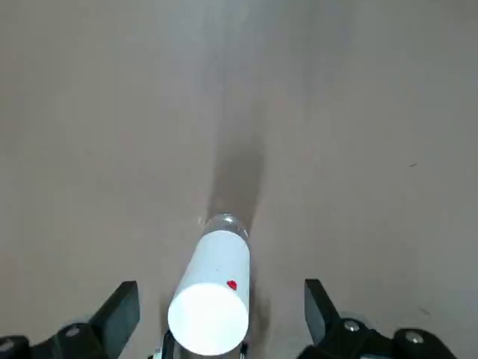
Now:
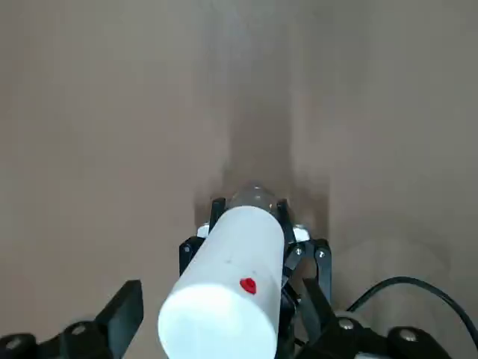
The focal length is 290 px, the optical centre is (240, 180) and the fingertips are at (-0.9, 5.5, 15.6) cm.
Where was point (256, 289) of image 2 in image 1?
[236, 287]
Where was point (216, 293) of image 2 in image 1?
[212, 289]
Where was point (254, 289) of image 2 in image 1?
[235, 287]
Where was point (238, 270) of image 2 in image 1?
[224, 275]
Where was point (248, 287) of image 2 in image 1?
[232, 286]
